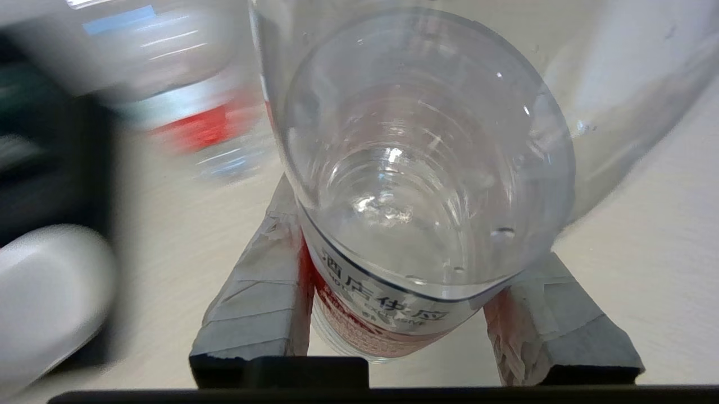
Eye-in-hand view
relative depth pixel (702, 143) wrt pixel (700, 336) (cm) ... 5.7
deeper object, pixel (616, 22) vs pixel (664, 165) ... pixel (616, 22)
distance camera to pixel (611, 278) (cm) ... 26.0
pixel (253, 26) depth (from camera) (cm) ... 32.8
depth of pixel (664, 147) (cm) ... 30.3
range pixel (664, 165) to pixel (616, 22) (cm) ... 15.3
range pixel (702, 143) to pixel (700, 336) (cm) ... 16.4
